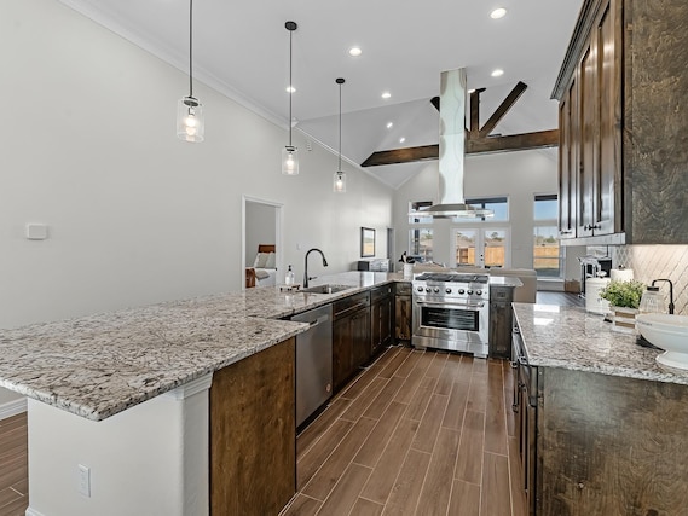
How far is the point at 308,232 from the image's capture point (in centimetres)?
629

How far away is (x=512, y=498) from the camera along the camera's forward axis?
70.4 inches

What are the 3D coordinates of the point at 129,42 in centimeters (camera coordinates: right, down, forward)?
(-200, -201, 319)

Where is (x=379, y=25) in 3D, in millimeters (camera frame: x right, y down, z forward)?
(328, -2167, 3202)

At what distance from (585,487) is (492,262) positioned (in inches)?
389

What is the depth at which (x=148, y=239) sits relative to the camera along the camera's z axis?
340cm

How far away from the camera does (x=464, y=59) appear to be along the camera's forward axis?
3.79m

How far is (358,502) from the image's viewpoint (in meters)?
1.76

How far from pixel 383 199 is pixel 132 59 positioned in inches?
322

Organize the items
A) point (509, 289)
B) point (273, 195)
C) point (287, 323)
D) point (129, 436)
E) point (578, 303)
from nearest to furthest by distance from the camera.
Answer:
point (129, 436), point (287, 323), point (509, 289), point (273, 195), point (578, 303)

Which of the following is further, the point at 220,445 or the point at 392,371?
the point at 392,371

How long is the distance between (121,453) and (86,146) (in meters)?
2.71

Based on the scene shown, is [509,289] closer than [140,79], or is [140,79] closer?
[140,79]

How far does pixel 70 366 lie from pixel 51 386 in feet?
0.59

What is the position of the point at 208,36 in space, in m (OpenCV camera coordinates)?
(-1.32, -2.16, 3.34)

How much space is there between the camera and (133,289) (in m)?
3.28

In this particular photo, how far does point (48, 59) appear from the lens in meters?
2.62

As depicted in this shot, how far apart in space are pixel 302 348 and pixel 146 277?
1.99 metres

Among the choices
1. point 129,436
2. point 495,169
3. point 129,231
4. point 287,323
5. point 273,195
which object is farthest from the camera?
point 495,169

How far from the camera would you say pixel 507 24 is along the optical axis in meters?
3.21

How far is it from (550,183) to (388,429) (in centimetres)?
973

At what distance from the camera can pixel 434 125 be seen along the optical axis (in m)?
7.91

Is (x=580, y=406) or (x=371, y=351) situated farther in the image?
(x=371, y=351)
